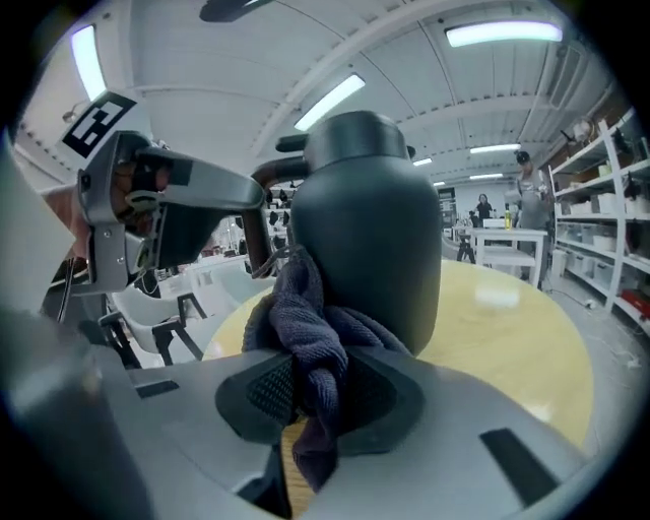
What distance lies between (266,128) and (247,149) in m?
0.876

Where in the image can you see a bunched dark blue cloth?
(304,326)

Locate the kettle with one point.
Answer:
(371, 229)

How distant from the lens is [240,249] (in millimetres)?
2270

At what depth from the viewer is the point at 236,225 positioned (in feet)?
7.368

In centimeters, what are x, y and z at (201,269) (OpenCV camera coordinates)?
(-113.7, 2.3, 122.2)

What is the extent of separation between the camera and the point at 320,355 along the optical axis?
0.071 m

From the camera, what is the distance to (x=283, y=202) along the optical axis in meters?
2.809

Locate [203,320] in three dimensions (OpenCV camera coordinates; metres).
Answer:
(-0.760, 0.339, 0.806)

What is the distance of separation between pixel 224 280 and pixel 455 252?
5.548ft

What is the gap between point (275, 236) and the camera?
272.0cm

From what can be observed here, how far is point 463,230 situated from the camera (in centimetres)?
351.0

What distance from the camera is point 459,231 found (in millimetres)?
3588

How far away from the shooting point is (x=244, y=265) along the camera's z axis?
151.5cm
